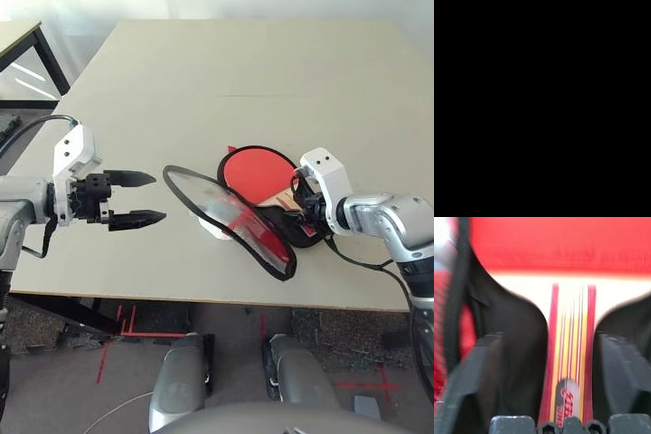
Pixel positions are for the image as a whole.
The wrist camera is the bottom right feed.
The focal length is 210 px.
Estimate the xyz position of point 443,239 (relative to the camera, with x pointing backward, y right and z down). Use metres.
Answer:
(-0.135, -0.065, -0.057)

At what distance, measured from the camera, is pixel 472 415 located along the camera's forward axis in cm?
6.2

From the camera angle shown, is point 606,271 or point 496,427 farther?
point 606,271

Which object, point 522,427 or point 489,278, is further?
point 489,278

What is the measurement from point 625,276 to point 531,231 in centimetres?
6.5

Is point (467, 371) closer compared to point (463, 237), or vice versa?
point (467, 371)

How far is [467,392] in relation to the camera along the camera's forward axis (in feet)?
0.19

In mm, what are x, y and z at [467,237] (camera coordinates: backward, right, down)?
(-134, -49, -58)

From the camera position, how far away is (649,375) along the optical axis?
6.8cm

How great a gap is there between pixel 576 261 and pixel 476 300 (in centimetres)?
5.7

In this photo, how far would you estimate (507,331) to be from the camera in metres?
0.11

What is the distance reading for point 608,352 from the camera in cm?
8.6

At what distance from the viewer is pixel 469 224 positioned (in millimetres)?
135

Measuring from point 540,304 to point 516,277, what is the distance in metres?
0.02

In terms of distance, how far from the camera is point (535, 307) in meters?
0.11

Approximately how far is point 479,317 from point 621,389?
7.5cm

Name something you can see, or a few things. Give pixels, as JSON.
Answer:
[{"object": "handle", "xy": [570, 354]}]

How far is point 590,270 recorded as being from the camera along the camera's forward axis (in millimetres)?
110
